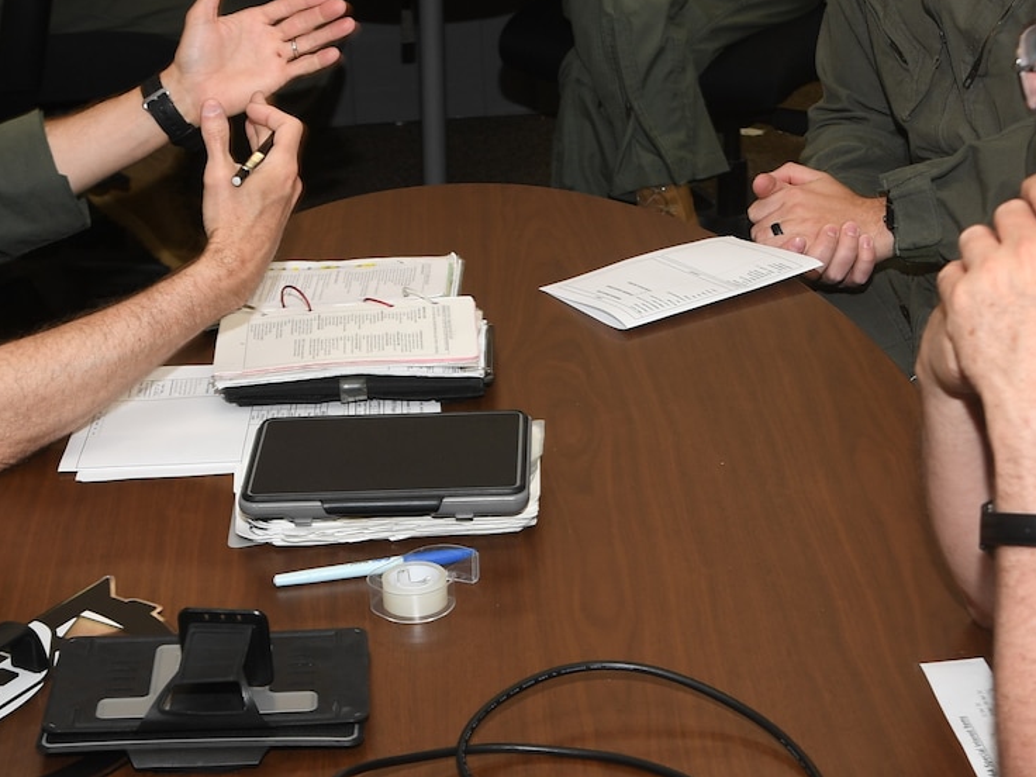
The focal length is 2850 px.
From the tablet device near (x=389, y=468) to the ballpoint pen near (x=369, y=566) it is 0.3 feet.
Looking through the camera, the ballpoint pen near (x=369, y=566) is about 6.3 feet away.
From where the picture was taken, the tablet device near (x=389, y=468) is about 6.5 feet away.
